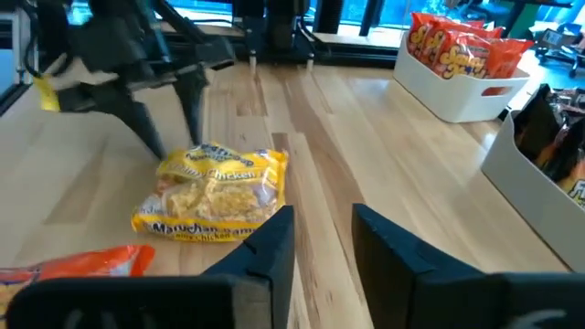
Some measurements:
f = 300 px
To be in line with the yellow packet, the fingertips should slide 7.8 cm left.
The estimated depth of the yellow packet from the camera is 24.4 cm.
